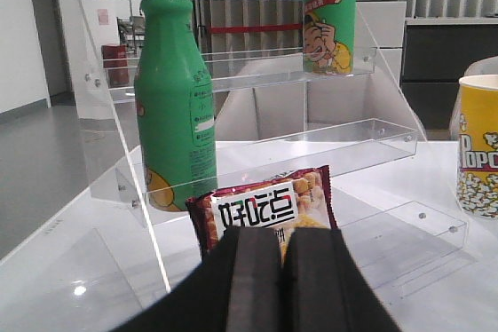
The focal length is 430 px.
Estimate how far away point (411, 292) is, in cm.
43.8
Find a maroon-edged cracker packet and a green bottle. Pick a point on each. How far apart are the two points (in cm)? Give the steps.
Maroon-edged cracker packet: at (265, 210), depth: about 37.3 cm
Green bottle: at (174, 98), depth: about 35.2 cm
Difference in the image plane: about 11.8 cm
Depth difference = 37.3 - 35.2 = 2.1 cm
Straight-line distance = sqrt(difference in the image plane^2 + depth difference^2) = sqrt(11.8^2 + 2.1^2) = 12.0 cm
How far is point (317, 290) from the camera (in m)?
0.084
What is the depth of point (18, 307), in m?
0.422
